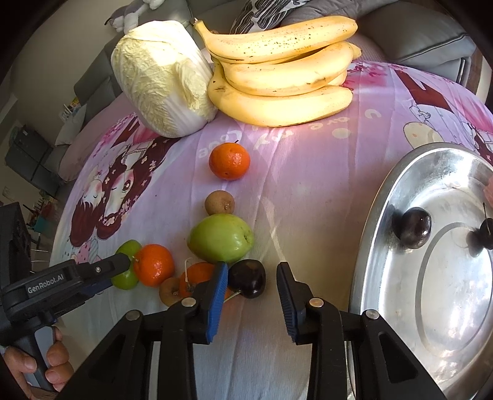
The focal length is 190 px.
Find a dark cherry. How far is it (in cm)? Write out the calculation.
Position in the image: (247, 274)
Opposite edges: (246, 259), (246, 298)
Apparent size = 298 - 259 = 39 px
Actual size ≈ 2.7 cm
Depth = focal length · actual size / apparent size = 190 · 2.7 / 39 = 13.2 cm
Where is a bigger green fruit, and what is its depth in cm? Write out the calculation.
Position in the image: (223, 236)
Opposite edges: (203, 220), (239, 259)
Apparent size = √((239 - 203)² + (259 - 220)²) = 53 px
Actual size ≈ 3.9 cm
Depth = focal length · actual size / apparent size = 190 · 3.9 / 53 = 14.0 cm
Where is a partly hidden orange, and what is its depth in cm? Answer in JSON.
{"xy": [153, 261], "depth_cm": 14.3}
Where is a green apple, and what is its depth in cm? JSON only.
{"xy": [127, 279], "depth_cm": 15.2}
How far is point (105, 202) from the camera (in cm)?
26.5
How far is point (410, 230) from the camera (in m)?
0.093
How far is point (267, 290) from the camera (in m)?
0.129
